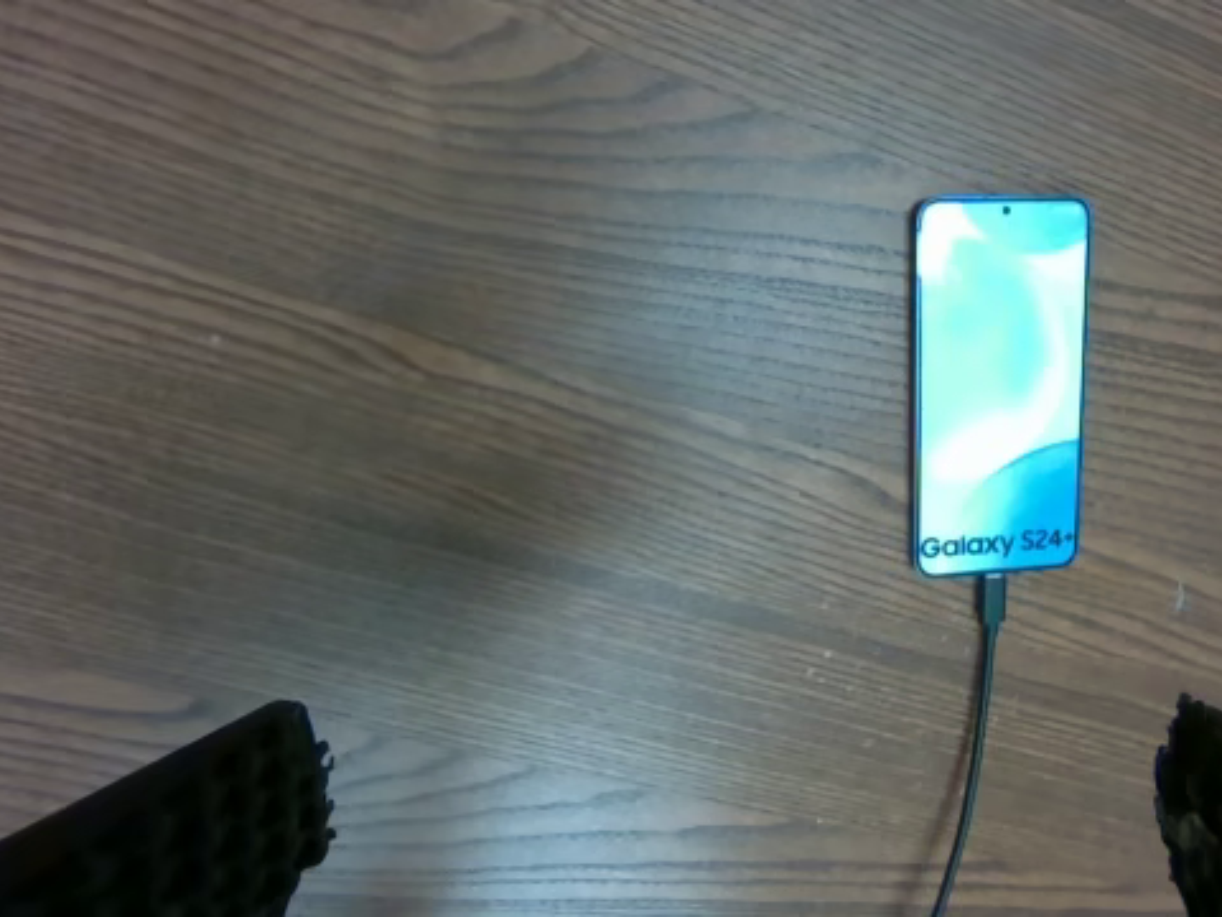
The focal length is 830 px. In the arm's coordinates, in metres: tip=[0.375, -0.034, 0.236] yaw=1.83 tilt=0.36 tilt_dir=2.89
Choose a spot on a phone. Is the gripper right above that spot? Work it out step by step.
Phone: at (1001, 385)
Going straight down, the gripper lands at: (609, 456)
Gap right in the picture ≈ 0.162 m
Gap up in the picture ≈ 0.029 m
Picture right, in the arm's axes = (cos(yaw), sin(yaw)) = (cos(1.83), sin(1.83)) = (-0.256, 0.967)
Picture up, in the arm's axes = (-sin(yaw), cos(yaw)) = (-0.967, -0.256)
Move = gap right * picture right + gap up * picture up = 0.162 * (-0.256, 0.967) + 0.029 * (-0.967, -0.256) = (-0.070, 0.149) m
Goal = tip + move = (0.375, -0.034) + (-0.070, 0.149) = (0.305, 0.115) m
Distance to move = sqrt((-0.070)^2 + 0.149^2) = 0.165 m
Lined up (within 0.02 m)? 0.165 >= 0.02, so no
